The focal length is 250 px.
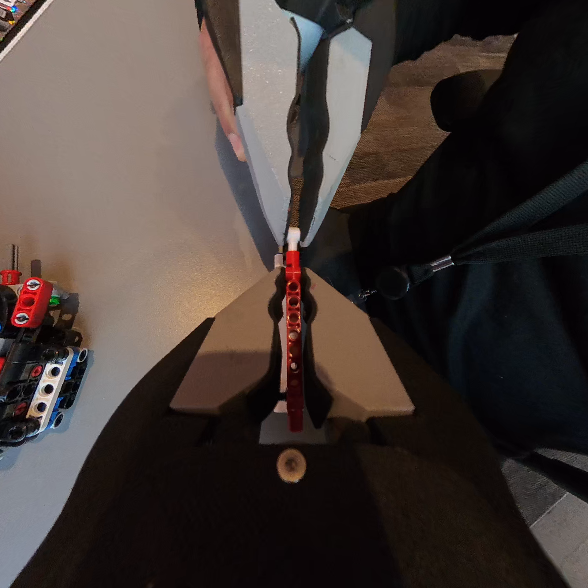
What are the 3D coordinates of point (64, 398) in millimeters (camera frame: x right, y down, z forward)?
(-117, 53, 126)

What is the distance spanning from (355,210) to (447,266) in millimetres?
168

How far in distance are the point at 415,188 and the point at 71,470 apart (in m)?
0.320

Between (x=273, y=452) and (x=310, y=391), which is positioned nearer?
(x=273, y=452)

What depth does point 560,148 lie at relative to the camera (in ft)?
0.479

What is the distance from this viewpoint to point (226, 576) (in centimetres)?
3.8

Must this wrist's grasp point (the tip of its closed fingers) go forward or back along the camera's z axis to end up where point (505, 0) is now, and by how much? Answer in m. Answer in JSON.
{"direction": "forward", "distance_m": 0.050}

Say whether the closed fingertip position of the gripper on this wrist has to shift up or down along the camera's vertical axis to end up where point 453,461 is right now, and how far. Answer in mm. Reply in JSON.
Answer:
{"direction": "down", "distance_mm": 52}

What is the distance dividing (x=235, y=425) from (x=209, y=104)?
23.4 cm

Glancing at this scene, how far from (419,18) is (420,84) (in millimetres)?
1555

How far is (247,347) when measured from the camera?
82mm

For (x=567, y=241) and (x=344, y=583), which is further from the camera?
(x=567, y=241)

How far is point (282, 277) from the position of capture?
4.95 inches

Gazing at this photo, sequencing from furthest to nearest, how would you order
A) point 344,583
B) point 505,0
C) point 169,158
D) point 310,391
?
point 505,0, point 169,158, point 310,391, point 344,583

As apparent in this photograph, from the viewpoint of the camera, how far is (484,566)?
0.126 ft

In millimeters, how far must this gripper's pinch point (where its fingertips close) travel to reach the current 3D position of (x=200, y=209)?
83

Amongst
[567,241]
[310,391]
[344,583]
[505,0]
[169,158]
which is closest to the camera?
[344,583]

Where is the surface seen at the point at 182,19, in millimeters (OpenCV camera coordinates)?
(-94, -231, 207)

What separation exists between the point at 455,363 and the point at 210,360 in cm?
19.9

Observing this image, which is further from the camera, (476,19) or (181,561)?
(476,19)

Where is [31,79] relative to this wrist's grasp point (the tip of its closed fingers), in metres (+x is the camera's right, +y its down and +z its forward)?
(-0.176, -0.128, 0.013)

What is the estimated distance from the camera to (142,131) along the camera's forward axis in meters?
0.177

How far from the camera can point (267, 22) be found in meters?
0.102

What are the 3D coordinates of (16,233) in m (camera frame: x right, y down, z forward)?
(-0.162, -0.035, 0.144)

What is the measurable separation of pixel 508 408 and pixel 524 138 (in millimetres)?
192

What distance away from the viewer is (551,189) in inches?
5.53

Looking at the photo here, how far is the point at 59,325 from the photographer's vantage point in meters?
0.139
